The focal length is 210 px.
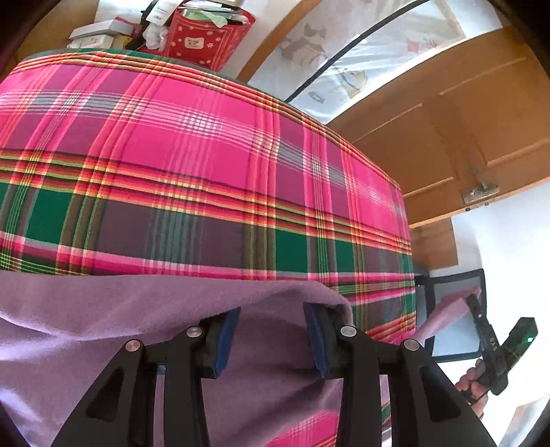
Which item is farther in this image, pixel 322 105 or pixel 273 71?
pixel 322 105

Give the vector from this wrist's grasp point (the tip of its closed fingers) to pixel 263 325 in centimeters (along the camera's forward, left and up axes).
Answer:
(1.6, 0.8, -3.0)

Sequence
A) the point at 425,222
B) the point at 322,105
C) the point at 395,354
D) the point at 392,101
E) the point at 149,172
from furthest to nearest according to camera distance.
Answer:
the point at 322,105, the point at 392,101, the point at 425,222, the point at 149,172, the point at 395,354

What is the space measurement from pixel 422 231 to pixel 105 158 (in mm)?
1219

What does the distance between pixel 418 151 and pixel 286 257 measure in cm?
101.4

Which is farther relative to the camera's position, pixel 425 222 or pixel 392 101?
pixel 392 101

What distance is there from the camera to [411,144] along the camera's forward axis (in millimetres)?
831

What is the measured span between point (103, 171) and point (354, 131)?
145.3 centimetres

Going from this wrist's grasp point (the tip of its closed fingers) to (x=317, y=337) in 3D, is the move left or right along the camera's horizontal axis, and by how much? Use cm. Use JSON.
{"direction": "right", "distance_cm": 1.9}

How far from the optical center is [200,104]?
0.546 feet

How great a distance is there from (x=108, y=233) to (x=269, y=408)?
17.4 centimetres

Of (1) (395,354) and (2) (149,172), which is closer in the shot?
(1) (395,354)

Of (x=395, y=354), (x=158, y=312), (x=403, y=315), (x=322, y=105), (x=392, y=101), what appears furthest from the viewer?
(x=322, y=105)

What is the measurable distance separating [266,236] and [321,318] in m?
0.099

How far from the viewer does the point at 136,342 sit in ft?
0.220

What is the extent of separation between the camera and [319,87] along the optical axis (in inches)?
46.89

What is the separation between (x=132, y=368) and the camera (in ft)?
0.173

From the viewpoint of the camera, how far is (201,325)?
0.084 meters

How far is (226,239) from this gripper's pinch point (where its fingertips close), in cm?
5.5

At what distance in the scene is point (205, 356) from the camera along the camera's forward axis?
69 mm

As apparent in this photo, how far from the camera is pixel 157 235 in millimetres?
128

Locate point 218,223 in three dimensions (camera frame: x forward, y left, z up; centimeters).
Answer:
(15.6, 4.2, 1.0)

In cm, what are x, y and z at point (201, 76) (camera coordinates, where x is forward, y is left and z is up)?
(17.3, 7.9, 17.5)

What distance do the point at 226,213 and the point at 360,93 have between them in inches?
63.10

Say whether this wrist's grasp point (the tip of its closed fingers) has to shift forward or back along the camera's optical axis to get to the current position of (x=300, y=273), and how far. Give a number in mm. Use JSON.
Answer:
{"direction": "forward", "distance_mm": 59}

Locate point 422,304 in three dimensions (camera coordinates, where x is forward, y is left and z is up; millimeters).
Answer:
(815, -727, -331)

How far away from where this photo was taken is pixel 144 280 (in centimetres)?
11.2
